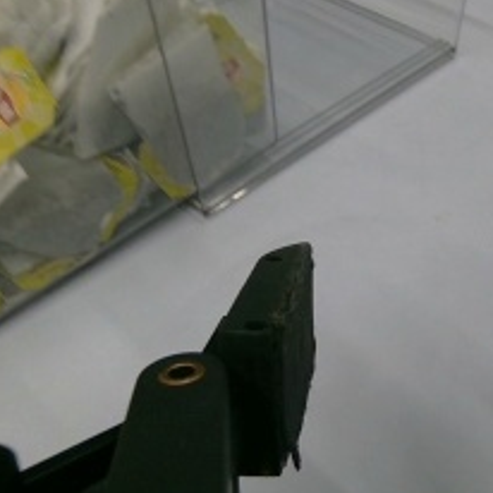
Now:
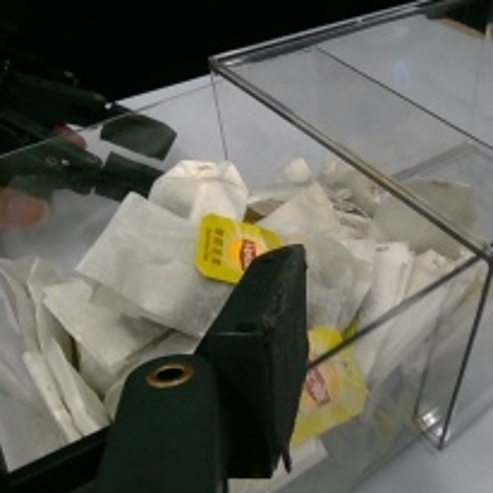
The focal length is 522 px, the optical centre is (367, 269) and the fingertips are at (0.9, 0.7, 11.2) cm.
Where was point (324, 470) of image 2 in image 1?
[51, 215]
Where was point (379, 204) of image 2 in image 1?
out of view
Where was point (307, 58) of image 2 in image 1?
out of view
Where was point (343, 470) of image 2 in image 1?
[79, 220]
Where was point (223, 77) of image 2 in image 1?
out of view
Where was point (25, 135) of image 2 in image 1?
out of view
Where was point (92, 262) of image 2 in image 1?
out of view
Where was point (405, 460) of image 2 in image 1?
[167, 228]
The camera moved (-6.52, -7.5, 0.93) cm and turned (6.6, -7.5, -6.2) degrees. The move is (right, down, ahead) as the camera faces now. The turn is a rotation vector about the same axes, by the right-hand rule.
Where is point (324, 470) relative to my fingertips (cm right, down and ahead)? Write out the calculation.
Match in image 1: (51, 215)
Lens distortion: small
Corrected for the turn = (51, 215) rotated by (-6.6, 7.5, 6.2) degrees = (144, 249)
Parallax in y = 249 - 470 = -221 px
Pixels from centre = 249 - 269 = -20 px
Depth = (focal length × move down - pixels from centre × move ahead) / parallax = (522 × (-7.5) - (-20) × 0.93) / (-221) = (-3915 - (-18.6)) / (-221) = -3896.4 / (-221) = 17.6 cm
Right of the camera = (x - centre x) × depth / focal length = (324 - 367) × 17.6 / 522 = -1.4 cm
Down from the camera = (y - centre y) × depth / focal length = (470 - 269) × 17.6 / 522 = 6.8 cm
Offset = (right, down, depth) - fingertips = (-1.4, 6.8, 17.6) - (0.9, 0.7, 11.2) = (-2.3, 6.1, 6.4) cm
Between the fingers? no
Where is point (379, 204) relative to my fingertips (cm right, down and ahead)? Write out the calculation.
Match in image 1: out of view, so can't triangulate
Depth by eye ≈ 18.4 cm
Right of the camera = (x - centre x) × depth / focal length = (379 - 367) × 18.4 / 522 = 0.4 cm
Down from the camera = (y - centre y) × depth / focal length = (204 - 269) × 18.4 / 522 = -2.3 cm
Offset = (right, down, depth) - fingertips = (0.4, -2.3, 18.4) - (0.9, 0.7, 11.2) = (-0.5, -3.0, 7.2) cm
Between the fingers? no
